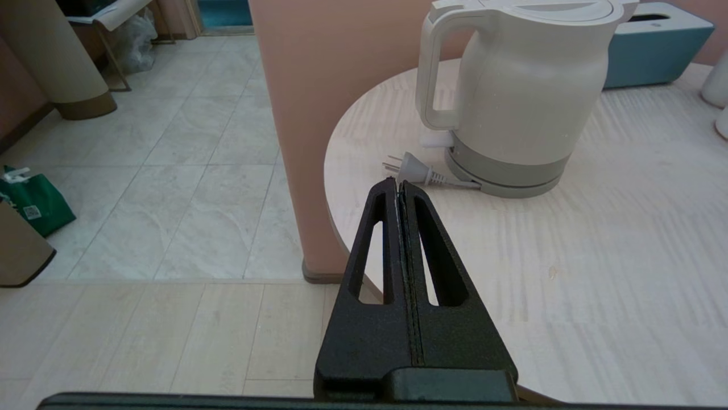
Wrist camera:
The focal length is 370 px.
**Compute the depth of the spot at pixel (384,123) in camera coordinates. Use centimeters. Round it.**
The camera sees the spot at pixel (384,123) at a depth of 52 cm.

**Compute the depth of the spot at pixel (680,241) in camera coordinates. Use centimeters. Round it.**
The camera sees the spot at pixel (680,241) at a depth of 38 cm.

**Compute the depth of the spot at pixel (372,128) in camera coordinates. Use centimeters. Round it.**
The camera sees the spot at pixel (372,128) at a depth of 51 cm.

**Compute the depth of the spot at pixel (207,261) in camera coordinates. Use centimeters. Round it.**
The camera sees the spot at pixel (207,261) at a depth of 128 cm.

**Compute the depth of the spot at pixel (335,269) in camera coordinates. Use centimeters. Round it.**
The camera sees the spot at pixel (335,269) at a depth of 121 cm.

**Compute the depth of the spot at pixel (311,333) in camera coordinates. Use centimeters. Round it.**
The camera sees the spot at pixel (311,333) at a depth of 110 cm.

